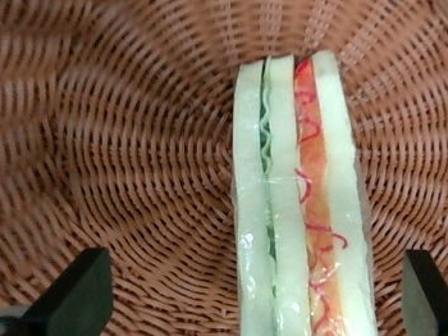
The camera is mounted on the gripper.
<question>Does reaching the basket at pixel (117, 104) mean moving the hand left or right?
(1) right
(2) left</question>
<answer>2</answer>
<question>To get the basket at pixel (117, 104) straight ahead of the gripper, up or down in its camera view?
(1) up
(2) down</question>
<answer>1</answer>
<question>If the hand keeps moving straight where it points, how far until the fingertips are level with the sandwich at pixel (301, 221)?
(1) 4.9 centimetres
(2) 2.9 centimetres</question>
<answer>2</answer>
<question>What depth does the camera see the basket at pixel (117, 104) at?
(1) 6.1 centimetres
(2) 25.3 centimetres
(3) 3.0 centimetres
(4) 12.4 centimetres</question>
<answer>2</answer>
